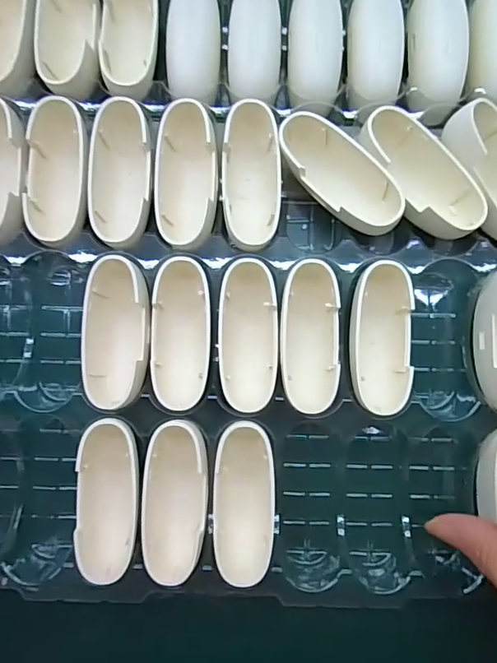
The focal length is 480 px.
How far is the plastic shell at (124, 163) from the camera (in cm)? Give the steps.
Edge pixels: (120, 97), (119, 248)
True span: about 7.3 cm
Apparent span = sqrt((120 - 119)^2 + (248 - 97)^2) = 151 px
Depth = focal length * true span / apparent span = 480 * 7.3 / 151 = 23.2 cm
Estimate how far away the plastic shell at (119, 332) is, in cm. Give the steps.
Edge pixels: (114, 254), (114, 410)
True span: about 7.4 cm
Apparent span = 410 - 254 = 156 px
Depth = focal length * true span / apparent span = 480 * 7.4 / 156 = 22.8 cm
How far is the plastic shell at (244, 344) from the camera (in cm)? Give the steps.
Edge pixels: (247, 257), (247, 413)
True span: about 7.4 cm
Apparent span = 413 - 257 = 156 px
Depth = focal length * true span / apparent span = 480 * 7.4 / 156 = 22.8 cm
